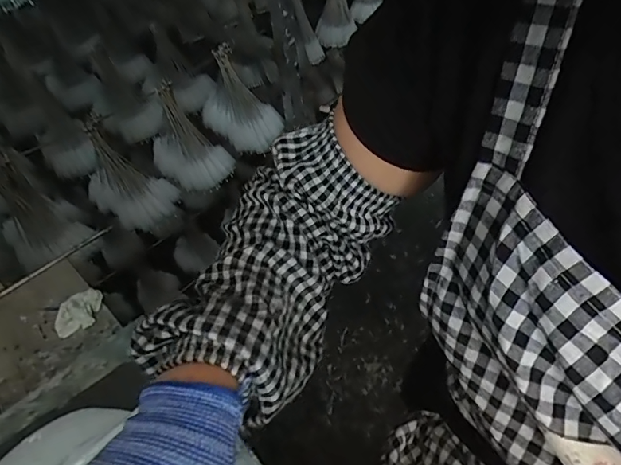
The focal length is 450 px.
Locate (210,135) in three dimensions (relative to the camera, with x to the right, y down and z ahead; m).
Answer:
(-0.220, -0.213, 0.992)

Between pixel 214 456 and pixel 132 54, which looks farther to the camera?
pixel 132 54

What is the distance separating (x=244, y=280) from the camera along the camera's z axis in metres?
0.292

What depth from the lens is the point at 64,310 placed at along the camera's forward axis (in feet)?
1.647

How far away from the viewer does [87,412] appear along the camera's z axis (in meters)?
0.418

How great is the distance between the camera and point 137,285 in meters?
1.101

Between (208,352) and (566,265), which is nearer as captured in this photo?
(566,265)

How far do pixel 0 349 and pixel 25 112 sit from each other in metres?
0.789

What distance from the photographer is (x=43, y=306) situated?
52.3cm

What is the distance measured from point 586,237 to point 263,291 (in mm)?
183

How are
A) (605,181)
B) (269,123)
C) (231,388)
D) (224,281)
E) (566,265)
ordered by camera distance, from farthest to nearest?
(269,123) → (224,281) → (231,388) → (566,265) → (605,181)

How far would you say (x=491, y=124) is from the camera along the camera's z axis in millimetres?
228

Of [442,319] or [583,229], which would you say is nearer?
[583,229]

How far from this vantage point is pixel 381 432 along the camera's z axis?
1.067 meters

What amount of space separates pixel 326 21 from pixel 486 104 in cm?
99.2

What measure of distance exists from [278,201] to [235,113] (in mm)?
641

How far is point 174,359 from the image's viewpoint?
0.247 m

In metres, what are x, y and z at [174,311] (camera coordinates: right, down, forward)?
(-0.081, 0.047, 0.268)

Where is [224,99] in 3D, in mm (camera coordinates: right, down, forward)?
(-179, -279, 942)

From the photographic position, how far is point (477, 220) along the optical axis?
10.04 inches

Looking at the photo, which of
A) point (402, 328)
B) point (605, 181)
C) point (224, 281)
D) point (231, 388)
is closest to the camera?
point (605, 181)

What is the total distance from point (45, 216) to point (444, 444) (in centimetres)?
66.2

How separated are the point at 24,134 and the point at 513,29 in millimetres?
1308
